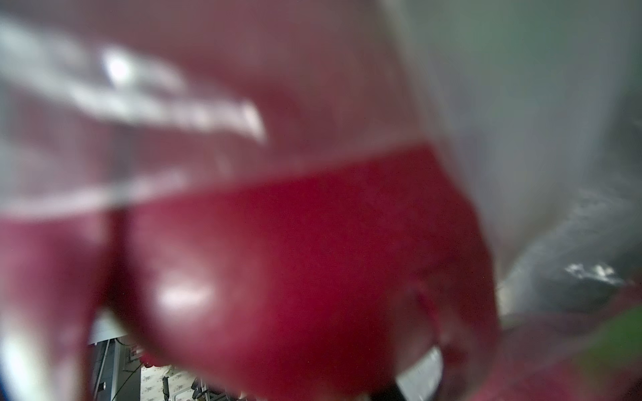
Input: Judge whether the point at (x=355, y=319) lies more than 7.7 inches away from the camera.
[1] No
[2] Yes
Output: [1] No
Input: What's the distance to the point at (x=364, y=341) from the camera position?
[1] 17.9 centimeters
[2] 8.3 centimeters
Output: [2] 8.3 centimeters
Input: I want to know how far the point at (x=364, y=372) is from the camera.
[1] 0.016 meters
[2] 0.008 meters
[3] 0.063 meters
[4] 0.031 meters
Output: [3] 0.063 meters
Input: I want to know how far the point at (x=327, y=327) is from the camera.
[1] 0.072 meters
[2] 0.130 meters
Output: [1] 0.072 meters
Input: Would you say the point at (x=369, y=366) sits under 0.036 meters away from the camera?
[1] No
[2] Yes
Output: [1] No
